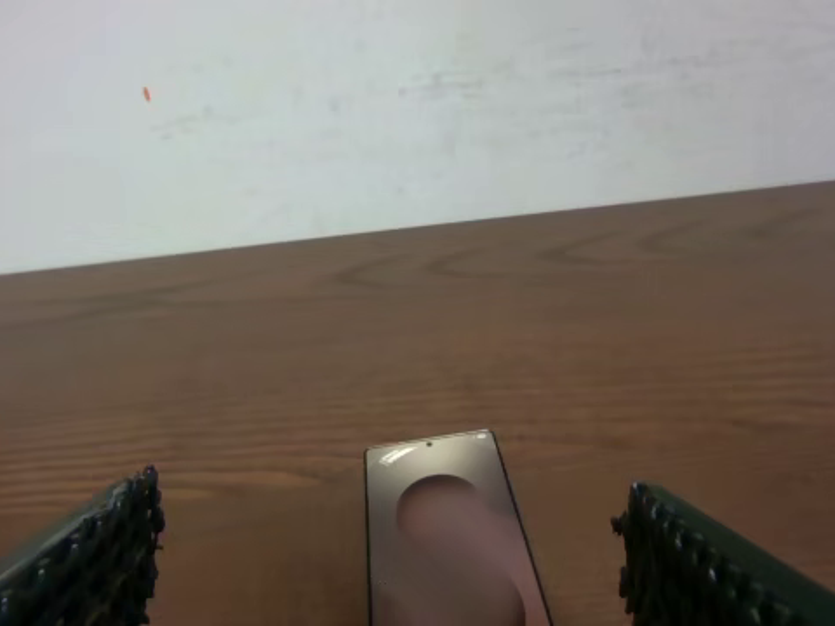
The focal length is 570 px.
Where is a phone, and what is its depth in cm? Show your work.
Pixel: (451, 562)
Edges: (367, 532), (523, 527)
Size in pixels = √((523 - 367)² + (532 - 527)²) = 156 px
True size ≈ 7.7 cm
Depth = focal length · true size / size in pixels = 570 · 7.7 / 156 = 28.1 cm
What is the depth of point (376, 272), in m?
0.539
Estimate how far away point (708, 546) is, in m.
0.073
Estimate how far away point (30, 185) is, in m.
0.570
